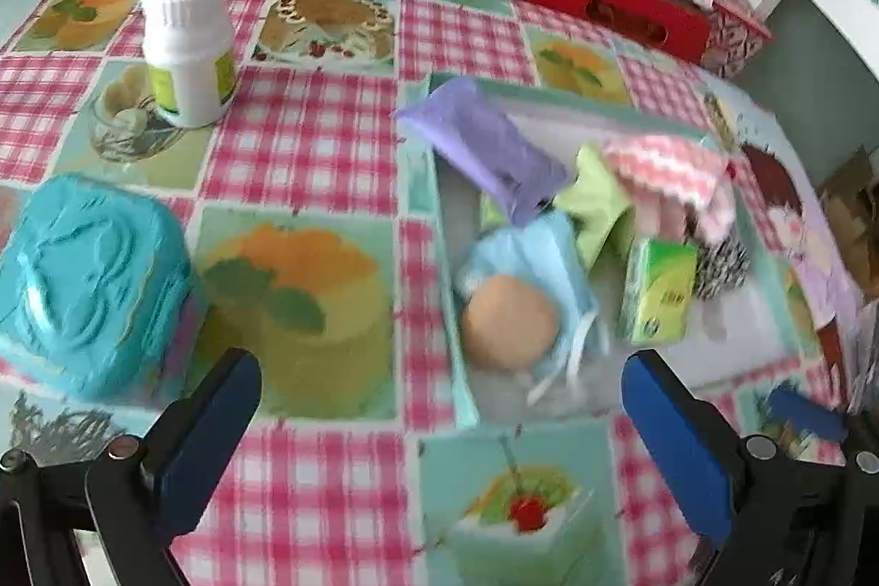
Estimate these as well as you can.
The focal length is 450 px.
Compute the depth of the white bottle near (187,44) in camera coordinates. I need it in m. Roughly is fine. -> Roughly 0.20 m.
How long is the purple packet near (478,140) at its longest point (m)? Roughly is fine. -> Roughly 0.10 m.
